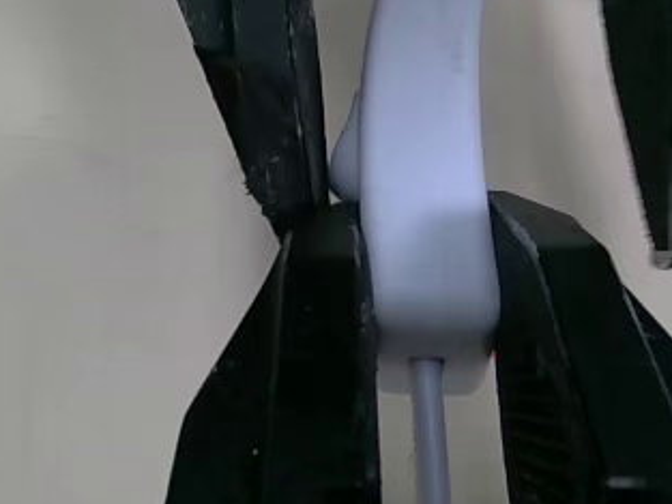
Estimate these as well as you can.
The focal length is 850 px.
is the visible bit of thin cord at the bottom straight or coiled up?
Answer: pretty much straight
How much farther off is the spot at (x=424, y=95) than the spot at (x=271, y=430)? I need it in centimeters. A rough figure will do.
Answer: 3
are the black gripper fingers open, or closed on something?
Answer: closed on the white object
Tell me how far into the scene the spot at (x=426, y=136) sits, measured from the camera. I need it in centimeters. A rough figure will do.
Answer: 9
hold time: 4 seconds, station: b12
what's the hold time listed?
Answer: 4 seconds
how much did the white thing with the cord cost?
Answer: i can't tell what it cost from a photo.
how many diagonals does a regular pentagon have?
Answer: a regular pentagon has five diagonals.
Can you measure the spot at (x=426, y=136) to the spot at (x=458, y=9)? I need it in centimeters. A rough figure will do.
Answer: 2
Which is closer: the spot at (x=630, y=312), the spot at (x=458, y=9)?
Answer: spot at (x=630, y=312)
